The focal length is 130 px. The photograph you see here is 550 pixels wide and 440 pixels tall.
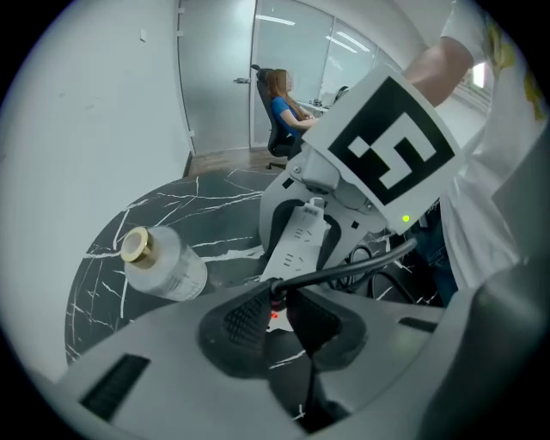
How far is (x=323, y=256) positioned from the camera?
141 millimetres

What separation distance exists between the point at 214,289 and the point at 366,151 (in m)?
0.192

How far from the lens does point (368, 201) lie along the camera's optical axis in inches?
3.50

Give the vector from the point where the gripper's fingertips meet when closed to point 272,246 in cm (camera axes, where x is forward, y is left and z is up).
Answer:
(4.7, 1.0, 2.2)

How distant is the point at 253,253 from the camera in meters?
0.176

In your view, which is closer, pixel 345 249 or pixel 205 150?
pixel 345 249

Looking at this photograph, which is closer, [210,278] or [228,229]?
[210,278]

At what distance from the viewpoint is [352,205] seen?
9.6 centimetres

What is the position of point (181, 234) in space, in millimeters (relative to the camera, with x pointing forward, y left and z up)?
(181, 148, -22)

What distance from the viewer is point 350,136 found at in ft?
0.173

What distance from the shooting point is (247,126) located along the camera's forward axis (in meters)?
1.616

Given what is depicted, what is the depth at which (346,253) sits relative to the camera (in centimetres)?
12.1

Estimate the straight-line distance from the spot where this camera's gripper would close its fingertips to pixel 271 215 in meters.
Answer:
0.066

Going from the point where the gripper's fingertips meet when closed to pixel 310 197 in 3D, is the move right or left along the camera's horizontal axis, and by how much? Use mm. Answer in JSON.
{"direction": "right", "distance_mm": 25}

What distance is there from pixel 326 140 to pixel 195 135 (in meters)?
2.059

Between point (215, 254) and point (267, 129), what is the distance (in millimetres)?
2146

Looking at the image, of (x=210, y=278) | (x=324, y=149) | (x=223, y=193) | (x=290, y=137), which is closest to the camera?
(x=324, y=149)

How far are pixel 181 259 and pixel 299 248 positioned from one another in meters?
0.125

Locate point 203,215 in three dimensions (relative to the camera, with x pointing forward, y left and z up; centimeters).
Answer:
(20.7, 12.3, 0.9)

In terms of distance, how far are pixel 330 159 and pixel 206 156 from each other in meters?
2.068

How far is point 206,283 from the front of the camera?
14.4cm

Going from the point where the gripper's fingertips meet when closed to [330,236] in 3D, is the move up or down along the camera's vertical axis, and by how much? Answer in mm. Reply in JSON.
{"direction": "up", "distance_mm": 36}

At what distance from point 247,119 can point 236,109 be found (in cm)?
20.7

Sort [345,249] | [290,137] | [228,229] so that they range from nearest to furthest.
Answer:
[345,249], [228,229], [290,137]

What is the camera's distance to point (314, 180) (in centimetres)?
7.6

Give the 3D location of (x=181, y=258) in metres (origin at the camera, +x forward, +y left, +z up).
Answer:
(0.096, 0.081, -0.033)

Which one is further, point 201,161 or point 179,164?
point 201,161
